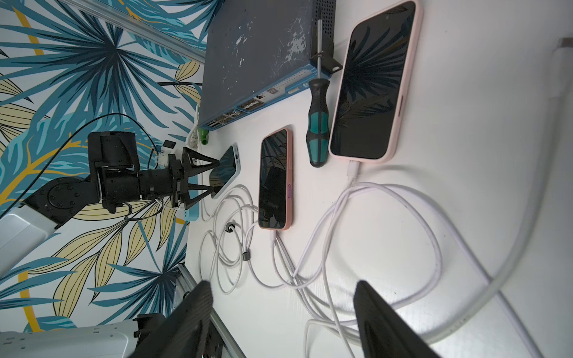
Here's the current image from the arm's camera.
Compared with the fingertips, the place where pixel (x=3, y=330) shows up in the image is lower.
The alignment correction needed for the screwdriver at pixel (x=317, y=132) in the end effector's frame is 4.1 cm to the right and 2.3 cm up.
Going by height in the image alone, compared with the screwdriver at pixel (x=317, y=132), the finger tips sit lower.
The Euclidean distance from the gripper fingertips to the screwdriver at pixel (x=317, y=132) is 18.6 cm.
